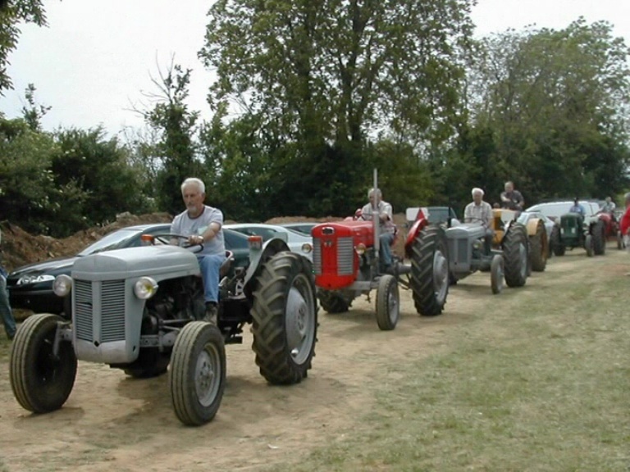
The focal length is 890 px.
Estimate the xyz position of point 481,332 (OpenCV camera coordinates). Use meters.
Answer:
(2.09, 1.21, 11.24)

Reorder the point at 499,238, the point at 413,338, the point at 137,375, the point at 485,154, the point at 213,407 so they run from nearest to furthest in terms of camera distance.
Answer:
the point at 213,407
the point at 137,375
the point at 413,338
the point at 499,238
the point at 485,154

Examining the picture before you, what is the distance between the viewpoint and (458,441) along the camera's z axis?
600 centimetres

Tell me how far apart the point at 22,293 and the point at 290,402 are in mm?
5984

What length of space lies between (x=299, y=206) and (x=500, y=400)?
2541 centimetres

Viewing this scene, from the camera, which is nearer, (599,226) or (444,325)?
(444,325)

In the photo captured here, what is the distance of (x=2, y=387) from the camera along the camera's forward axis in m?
8.29

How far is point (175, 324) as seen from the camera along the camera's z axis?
23.4 ft

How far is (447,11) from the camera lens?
3147 centimetres

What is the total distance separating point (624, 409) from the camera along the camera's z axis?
6.83 meters

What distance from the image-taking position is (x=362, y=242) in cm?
1210

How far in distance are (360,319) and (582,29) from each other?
5000cm

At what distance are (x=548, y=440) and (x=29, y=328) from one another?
3.87 metres

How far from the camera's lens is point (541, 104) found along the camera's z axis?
1953 inches

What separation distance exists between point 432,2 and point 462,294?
58.6ft

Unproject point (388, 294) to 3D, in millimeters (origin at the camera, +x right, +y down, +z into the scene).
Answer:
(946, 756, 11500)

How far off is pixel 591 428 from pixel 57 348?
3995 mm

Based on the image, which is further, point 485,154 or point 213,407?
point 485,154

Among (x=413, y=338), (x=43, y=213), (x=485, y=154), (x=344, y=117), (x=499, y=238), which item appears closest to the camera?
(x=413, y=338)

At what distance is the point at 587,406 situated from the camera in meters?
6.91

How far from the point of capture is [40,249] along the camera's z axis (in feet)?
59.2

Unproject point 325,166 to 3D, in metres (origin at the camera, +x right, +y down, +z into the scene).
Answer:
(0.37, -2.49, 32.12)

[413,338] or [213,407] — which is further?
[413,338]
